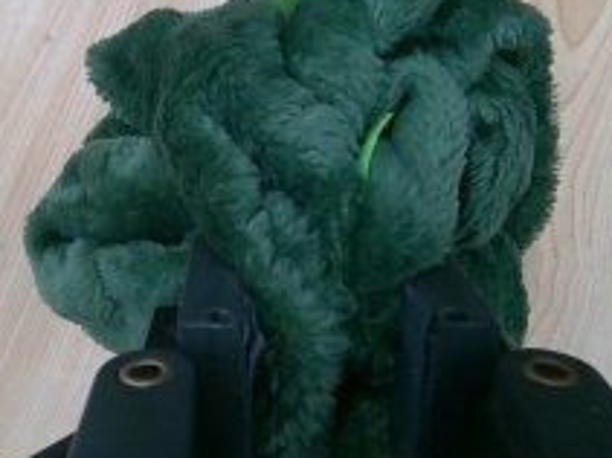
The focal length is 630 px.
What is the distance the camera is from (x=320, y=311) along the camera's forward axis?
0.277 feet

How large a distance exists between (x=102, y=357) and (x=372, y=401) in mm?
172

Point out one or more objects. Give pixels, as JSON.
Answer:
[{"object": "plush toy", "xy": [311, 163]}]

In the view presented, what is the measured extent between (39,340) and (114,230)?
0.153 m

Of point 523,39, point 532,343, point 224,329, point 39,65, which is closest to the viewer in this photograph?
point 224,329

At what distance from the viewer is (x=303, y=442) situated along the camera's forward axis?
0.085 meters

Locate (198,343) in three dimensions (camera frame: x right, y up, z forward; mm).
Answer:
(-13, -14, 76)

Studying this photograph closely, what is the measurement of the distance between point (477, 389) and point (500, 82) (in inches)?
2.17

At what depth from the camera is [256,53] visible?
3.19 inches

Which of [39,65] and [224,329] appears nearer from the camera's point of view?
[224,329]

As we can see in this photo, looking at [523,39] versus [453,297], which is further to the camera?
[523,39]

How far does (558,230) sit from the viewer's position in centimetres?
23.8

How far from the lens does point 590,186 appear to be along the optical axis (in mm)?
241

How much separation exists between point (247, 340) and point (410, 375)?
0.86 inches

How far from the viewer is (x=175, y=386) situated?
68mm

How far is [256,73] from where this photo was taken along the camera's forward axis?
0.262ft

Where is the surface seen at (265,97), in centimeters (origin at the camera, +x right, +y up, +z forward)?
(-0.5, 1.6, 7.8)

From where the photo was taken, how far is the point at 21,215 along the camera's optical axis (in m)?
0.251
